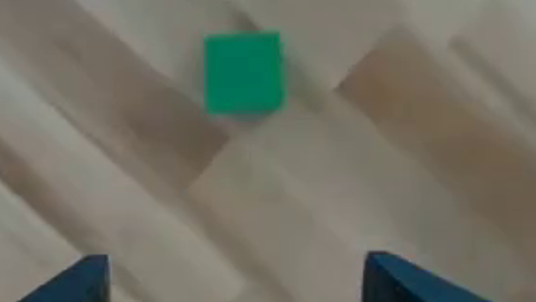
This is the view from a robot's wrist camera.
the green cube, width
[m] Answer: 0.029 m
